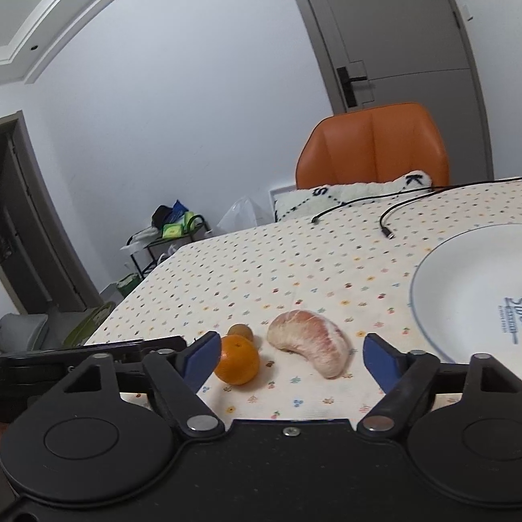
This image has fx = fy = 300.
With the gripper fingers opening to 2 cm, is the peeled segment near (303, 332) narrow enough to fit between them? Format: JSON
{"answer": false}
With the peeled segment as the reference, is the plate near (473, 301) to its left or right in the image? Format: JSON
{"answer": "right"}
